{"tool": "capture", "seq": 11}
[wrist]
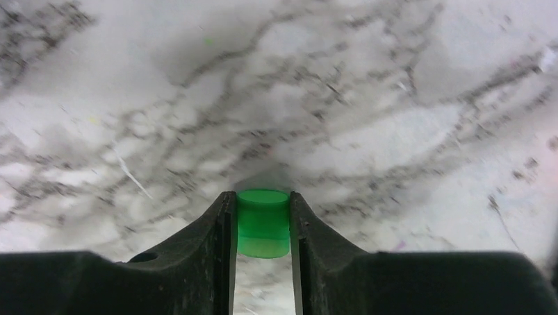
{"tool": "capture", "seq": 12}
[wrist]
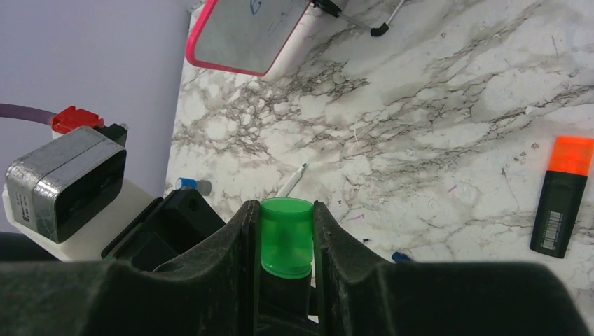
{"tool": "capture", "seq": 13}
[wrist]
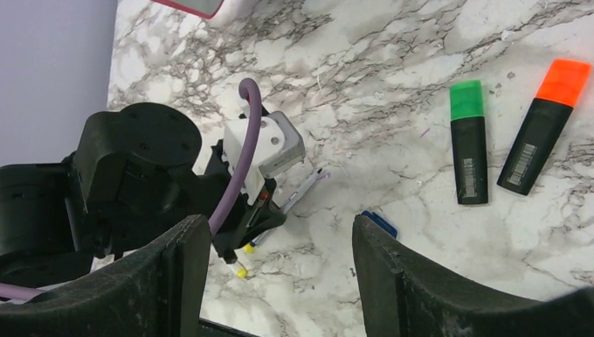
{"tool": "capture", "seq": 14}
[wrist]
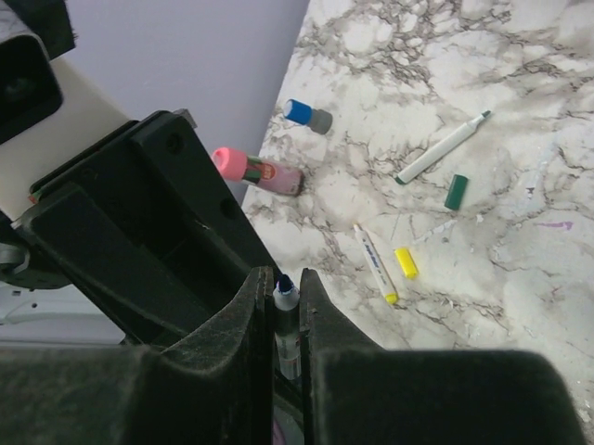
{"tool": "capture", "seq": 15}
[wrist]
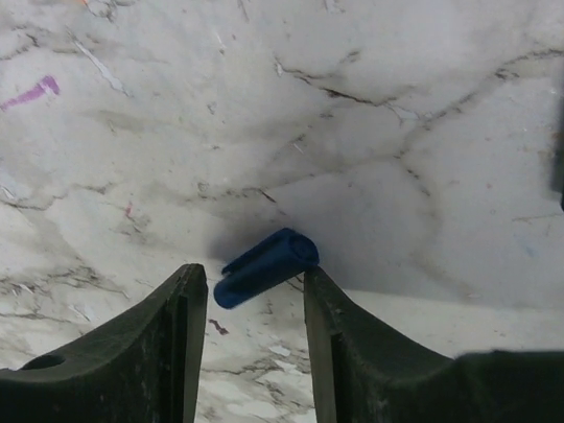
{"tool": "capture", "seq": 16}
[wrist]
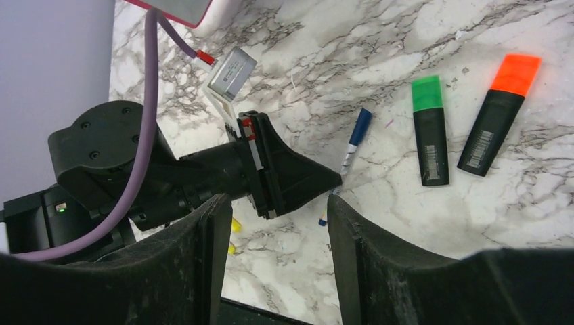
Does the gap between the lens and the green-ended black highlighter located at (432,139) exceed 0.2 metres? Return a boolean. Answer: True
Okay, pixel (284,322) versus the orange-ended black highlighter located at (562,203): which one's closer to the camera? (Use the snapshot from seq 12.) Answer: Pixel (284,322).
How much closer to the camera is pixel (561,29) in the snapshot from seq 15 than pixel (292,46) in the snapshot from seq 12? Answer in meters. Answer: 0.439 metres.
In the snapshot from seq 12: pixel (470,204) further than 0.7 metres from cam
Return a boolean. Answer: False
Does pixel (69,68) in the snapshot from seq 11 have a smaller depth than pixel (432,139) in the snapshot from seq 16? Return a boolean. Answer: True
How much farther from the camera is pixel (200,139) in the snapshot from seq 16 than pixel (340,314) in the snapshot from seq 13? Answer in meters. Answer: 0.102 metres.
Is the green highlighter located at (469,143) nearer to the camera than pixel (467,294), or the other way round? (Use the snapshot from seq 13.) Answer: Pixel (467,294).
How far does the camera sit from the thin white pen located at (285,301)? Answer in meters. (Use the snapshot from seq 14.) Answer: ~0.114 metres.
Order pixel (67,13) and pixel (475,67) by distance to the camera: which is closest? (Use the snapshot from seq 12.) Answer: Pixel (475,67).
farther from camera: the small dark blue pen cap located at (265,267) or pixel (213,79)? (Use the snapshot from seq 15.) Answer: The small dark blue pen cap located at (265,267).
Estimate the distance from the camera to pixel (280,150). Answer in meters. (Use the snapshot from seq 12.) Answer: ~0.508 metres.
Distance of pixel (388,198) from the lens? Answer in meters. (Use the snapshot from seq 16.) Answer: ~0.308 metres.
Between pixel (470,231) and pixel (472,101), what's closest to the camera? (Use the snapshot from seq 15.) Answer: Pixel (472,101).
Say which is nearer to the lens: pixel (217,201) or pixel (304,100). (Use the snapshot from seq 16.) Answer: Pixel (217,201).
